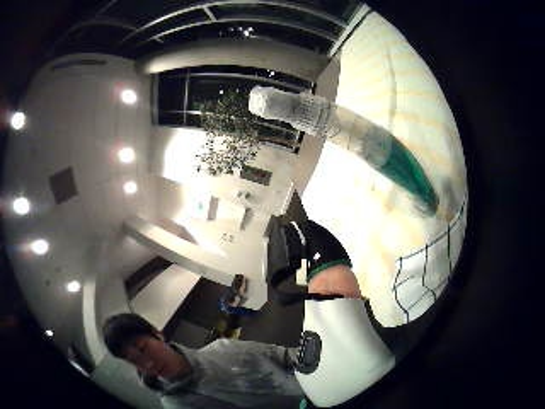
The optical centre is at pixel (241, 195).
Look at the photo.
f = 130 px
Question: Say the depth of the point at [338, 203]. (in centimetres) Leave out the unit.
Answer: 34.1

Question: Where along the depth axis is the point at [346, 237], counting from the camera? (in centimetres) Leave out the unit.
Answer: 26.1

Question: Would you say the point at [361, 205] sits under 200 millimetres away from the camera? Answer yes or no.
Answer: No.

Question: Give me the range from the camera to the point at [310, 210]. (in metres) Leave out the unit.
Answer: 0.526

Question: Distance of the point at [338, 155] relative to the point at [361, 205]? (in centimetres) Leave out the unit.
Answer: 23.1

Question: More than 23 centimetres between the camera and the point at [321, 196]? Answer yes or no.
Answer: Yes.

